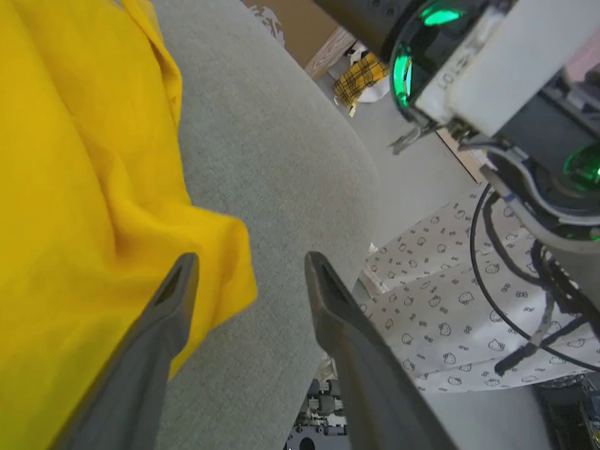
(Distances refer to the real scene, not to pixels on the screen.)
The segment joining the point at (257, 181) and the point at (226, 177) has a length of 2.7 cm.
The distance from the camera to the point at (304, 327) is 21.0 cm.
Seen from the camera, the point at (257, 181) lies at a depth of 22.7 cm.
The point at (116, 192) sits 13.9 cm from the camera.
